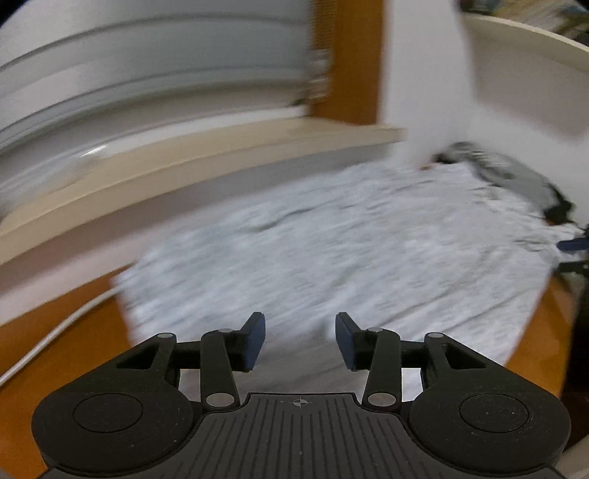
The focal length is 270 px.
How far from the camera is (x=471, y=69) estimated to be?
0.629 meters

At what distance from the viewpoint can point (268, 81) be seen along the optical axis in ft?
1.228

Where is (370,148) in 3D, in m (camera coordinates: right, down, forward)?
(0.137, -0.194, 0.497)

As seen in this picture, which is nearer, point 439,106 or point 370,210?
point 370,210

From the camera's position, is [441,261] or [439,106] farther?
[439,106]

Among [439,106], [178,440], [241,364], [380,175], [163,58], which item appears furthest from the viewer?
[439,106]

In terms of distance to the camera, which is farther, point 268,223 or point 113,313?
point 268,223

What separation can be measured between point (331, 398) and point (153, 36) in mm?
396

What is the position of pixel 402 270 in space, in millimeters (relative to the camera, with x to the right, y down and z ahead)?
(107, 22, 272)

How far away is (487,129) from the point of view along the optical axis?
2.299 ft

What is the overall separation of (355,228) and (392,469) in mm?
303

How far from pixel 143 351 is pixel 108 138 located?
33.0 centimetres

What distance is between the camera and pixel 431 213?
372 mm

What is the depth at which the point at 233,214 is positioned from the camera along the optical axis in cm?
32.8

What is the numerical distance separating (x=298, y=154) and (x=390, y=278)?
0.629 feet

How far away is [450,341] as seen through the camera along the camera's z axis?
8.5 centimetres

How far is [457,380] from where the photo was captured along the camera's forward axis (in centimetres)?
6.0

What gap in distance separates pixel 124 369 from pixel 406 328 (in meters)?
0.211

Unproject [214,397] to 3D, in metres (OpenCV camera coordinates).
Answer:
(-0.022, 0.038, 0.060)

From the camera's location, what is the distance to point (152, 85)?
26.7cm

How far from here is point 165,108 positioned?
1.018ft

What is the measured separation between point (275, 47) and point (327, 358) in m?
0.427

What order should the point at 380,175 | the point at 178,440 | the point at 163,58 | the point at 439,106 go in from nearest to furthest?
the point at 178,440 < the point at 163,58 < the point at 380,175 < the point at 439,106
